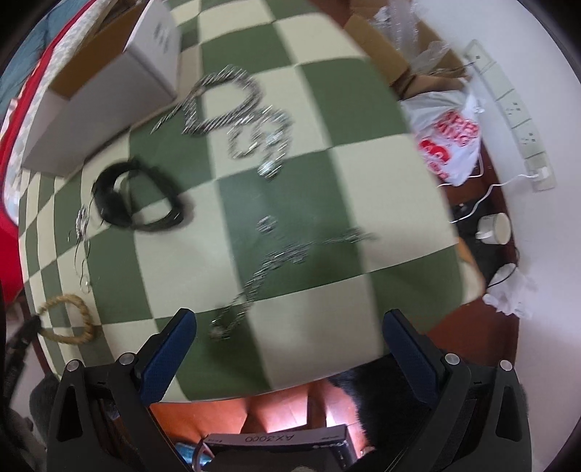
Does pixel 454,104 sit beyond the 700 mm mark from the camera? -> nope
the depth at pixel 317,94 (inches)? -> It's roughly 5.0 in from the lens.
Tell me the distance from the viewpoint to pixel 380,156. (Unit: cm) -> About 12.4 cm from the camera.
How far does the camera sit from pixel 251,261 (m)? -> Depth: 0.129 m.
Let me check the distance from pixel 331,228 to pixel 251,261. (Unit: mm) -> Looks like 50 mm.
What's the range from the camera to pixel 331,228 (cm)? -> It's 12.6 cm away.
